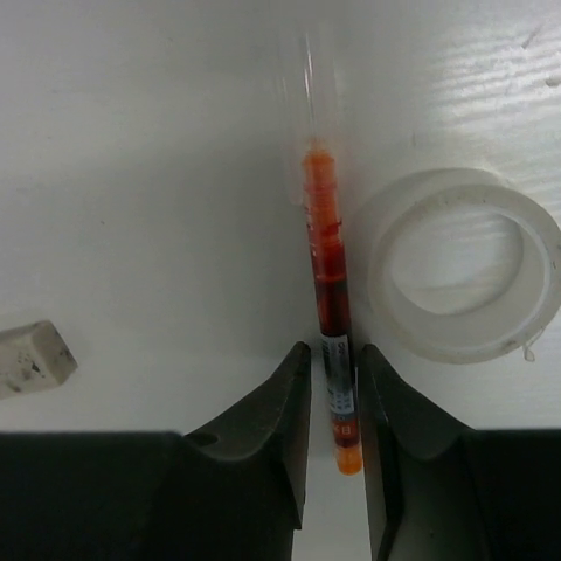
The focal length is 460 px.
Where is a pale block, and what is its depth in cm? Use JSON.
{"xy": [9, 358], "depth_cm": 15.0}
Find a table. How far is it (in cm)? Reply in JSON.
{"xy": [134, 174], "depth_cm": 13.0}
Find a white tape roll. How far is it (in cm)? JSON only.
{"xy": [464, 264], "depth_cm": 13.4}
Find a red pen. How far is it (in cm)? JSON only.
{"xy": [325, 250], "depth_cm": 12.6}
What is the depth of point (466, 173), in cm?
12.2
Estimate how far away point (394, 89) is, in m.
0.116
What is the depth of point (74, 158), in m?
0.130
